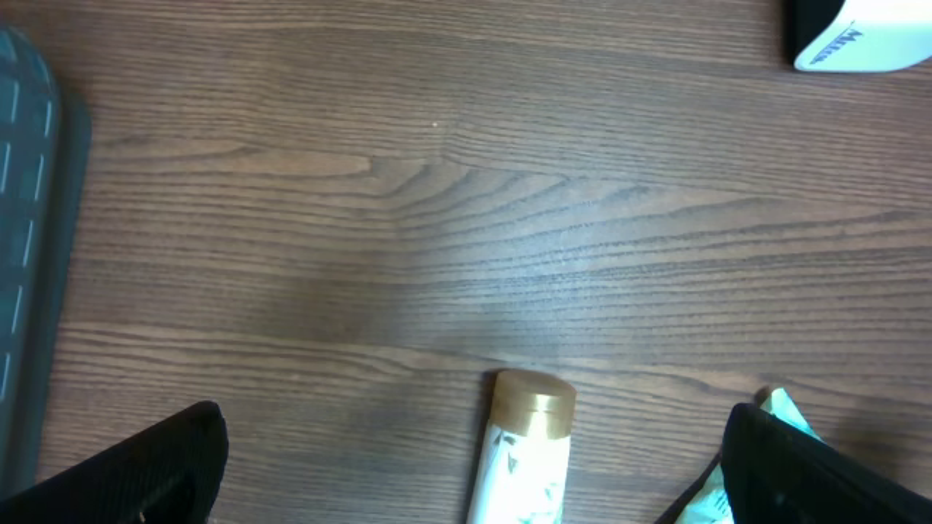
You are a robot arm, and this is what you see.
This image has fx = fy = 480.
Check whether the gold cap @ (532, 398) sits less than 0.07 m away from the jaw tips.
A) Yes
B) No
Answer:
B
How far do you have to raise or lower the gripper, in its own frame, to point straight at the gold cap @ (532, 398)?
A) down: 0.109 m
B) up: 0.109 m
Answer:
A
